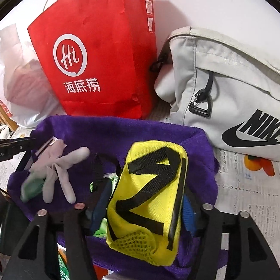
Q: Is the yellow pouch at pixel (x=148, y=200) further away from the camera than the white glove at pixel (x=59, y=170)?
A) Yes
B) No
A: B)
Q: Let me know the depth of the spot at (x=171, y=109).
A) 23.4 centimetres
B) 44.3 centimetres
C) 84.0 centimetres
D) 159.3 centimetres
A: A)
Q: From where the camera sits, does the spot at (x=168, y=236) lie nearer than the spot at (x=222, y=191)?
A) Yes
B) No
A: A)
